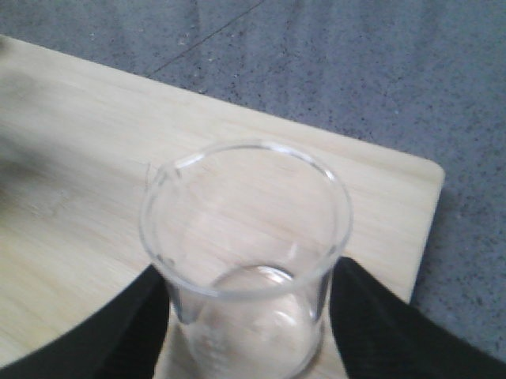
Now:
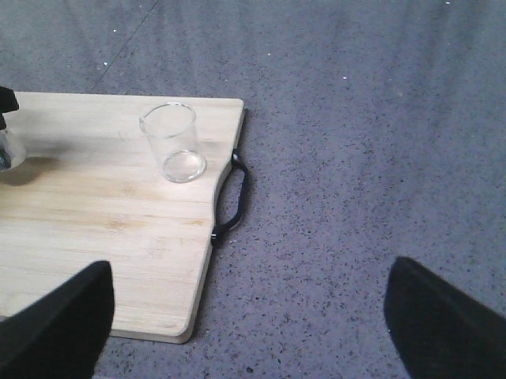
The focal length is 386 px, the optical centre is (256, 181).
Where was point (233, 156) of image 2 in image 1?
hidden
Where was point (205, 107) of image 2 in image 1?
[348, 161]
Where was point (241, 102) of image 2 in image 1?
[439, 171]
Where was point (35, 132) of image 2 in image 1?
[7, 119]
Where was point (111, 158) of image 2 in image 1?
[100, 227]
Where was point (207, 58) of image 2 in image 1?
[364, 64]
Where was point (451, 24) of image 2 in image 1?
out of view
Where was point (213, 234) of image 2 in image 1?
out of view
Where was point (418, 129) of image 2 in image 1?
out of view
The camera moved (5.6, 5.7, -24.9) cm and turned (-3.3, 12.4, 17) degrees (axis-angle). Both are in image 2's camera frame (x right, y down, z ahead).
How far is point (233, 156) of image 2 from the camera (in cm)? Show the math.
In image 1: hidden, so can't triangulate
Estimated depth ≈ 39.5 cm
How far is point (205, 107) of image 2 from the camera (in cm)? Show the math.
In image 1: (348, 161)
Lens distortion: small
Without the rotation = (348, 161) rotated by (3.3, -12.4, -17) degrees = (251, 126)
Parallax in x = 251 − 205 = 46 px
Pixels from centre = 251 − 256 = -5 px
Depth = (focal length × move right − pixels from centre × move ahead) / parallax = (386 × 5.6 − (-5) × (-24.9)) / 46 = (2161.6 − 124.5) / 46 = 2037.1 / 46 = 44.3 cm
